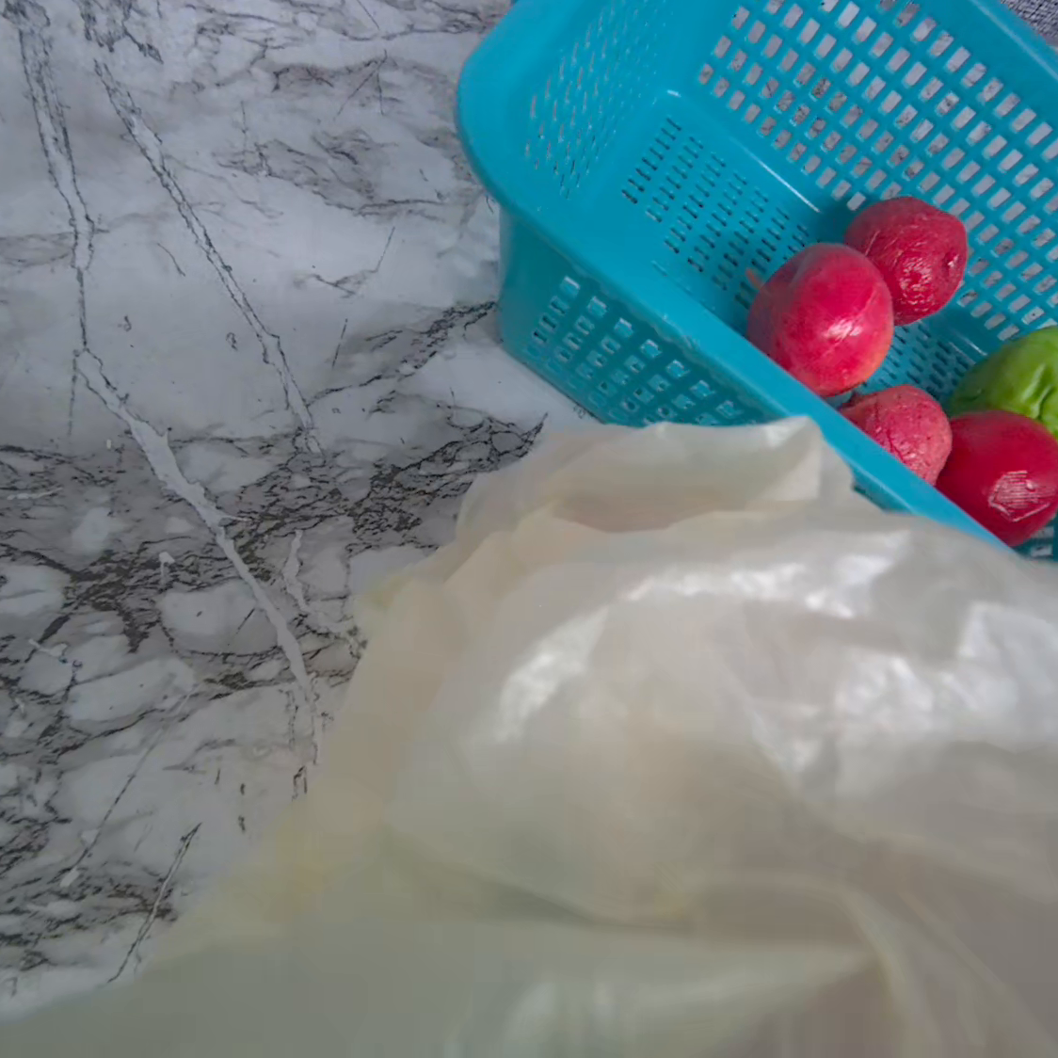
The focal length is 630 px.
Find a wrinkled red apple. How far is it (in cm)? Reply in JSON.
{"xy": [820, 318], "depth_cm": 25.5}
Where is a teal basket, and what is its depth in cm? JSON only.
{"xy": [707, 87], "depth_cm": 34.5}
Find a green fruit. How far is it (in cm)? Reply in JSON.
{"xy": [1046, 377], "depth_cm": 30.2}
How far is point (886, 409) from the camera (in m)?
0.270
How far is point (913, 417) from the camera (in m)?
0.268
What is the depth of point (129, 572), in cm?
19.7
